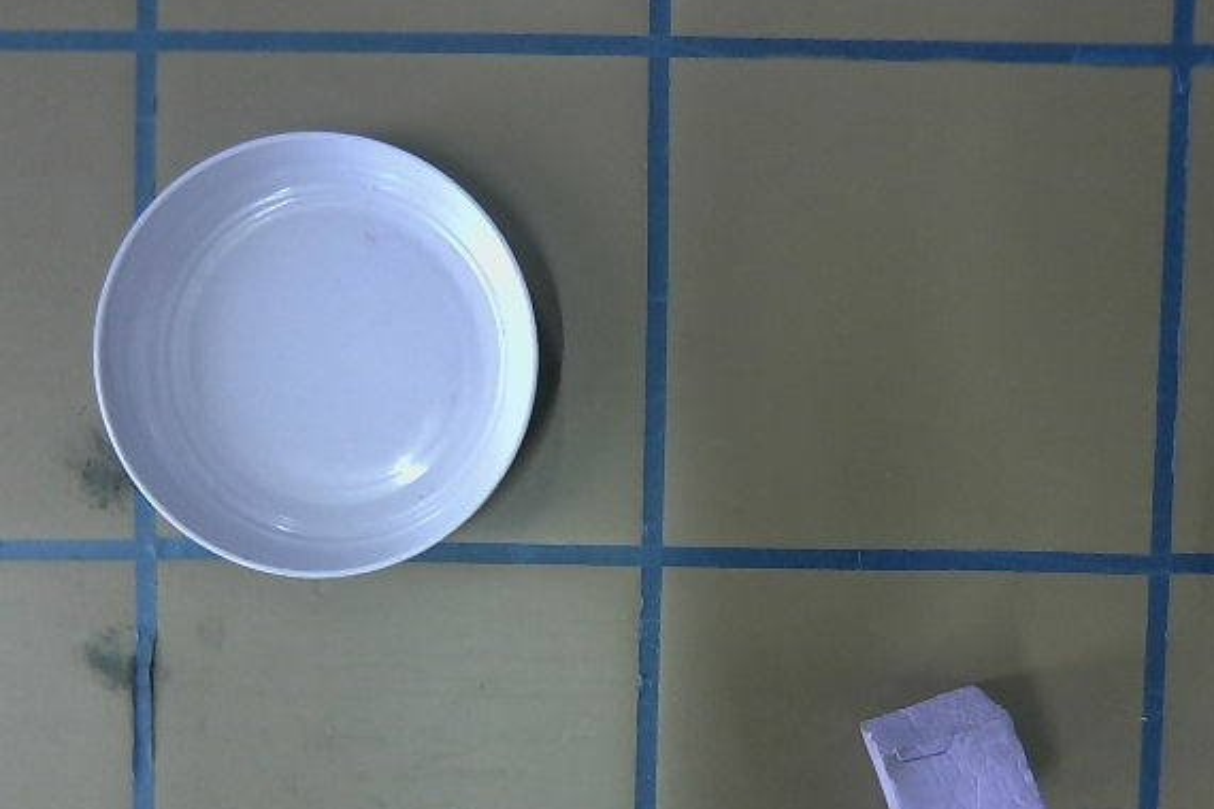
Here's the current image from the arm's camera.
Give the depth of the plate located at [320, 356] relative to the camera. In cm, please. Approximately 46.0 centimetres.
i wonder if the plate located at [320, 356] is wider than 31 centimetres No.
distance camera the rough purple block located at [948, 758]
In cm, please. Approximately 40.9 centimetres.
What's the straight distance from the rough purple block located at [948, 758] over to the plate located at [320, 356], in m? Approximately 0.334 metres.
